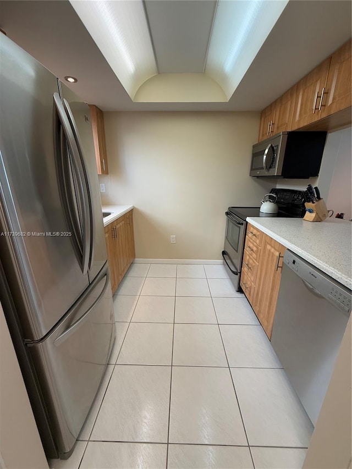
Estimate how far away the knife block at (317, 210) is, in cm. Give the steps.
Opposite edges: (303, 216), (327, 216)
Physical size ~ 22.3 cm
Size in the image = 327 - 303 = 24 px
Focal length ~ 190 px
Distance from the camera = focal length * physical size / size in the image = 190 * 22.3 / 24 = 176.5 cm
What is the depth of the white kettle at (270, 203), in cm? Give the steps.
Opposite edges: (268, 193), (268, 216)
Physical size ~ 26.9 cm
Size in the image = 216 - 193 = 23 px
Distance from the camera = focal length * physical size / size in the image = 190 * 26.9 / 23 = 222.2 cm
